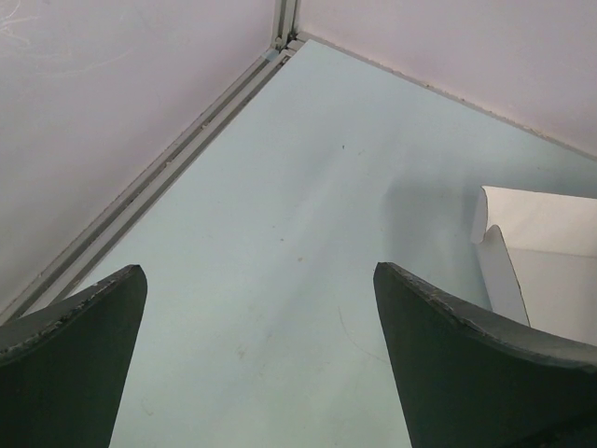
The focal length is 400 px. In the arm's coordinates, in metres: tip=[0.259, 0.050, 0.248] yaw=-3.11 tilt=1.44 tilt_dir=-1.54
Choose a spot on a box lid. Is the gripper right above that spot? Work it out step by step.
Box lid: pixel (555, 224)
Where the gripper would land: (244, 393)
Offset right in the picture ≈ 0.326 m
Offset up in the picture ≈ 0.165 m
Picture right, in the arm's axes = (cos(yaw), sin(yaw)) = (cos(-3.11), sin(-3.11)) = (-1.000, -0.032)
Picture up, in the arm's axes = (-sin(yaw), cos(yaw)) = (0.032, -1.000)
Move = offset right × picture right + offset up × picture up = 0.326 × (-1.000, -0.032) + 0.165 × (0.032, -1.000) = (-0.321, -0.175) m
Target = tip + move = (0.259, 0.050) + (-0.321, -0.175) = (-0.062, -0.125) m
Distance to move = √((-0.321)² + (-0.175)²) = 0.366 m
Lined up (within 0.02 m)? 0.366 ≥ 0.02, so no
